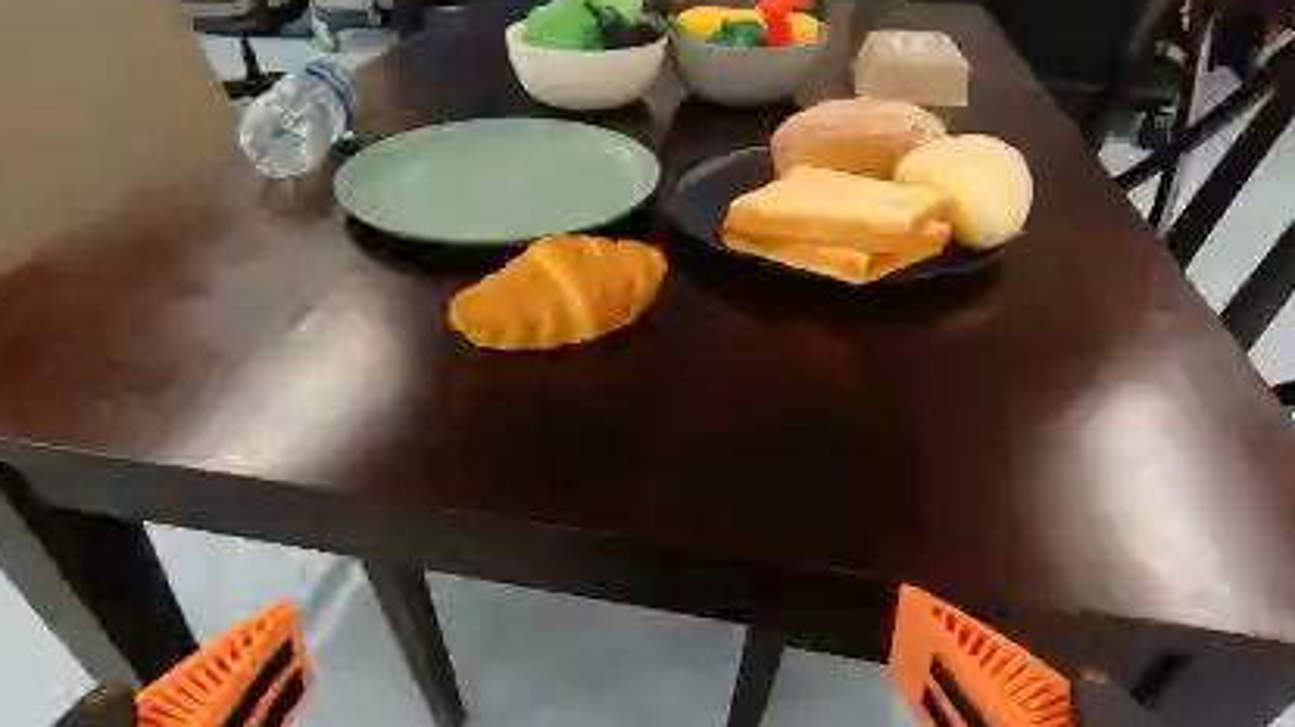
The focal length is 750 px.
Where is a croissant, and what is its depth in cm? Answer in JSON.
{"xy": [557, 291], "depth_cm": 42.1}
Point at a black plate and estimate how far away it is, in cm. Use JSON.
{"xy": [713, 176], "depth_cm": 60.6}
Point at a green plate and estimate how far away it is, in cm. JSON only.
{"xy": [500, 185], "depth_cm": 60.5}
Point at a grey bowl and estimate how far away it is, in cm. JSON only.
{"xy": [750, 82], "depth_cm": 73.5}
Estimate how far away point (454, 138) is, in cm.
67.1
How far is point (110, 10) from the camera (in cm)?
83.9
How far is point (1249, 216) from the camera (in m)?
2.112
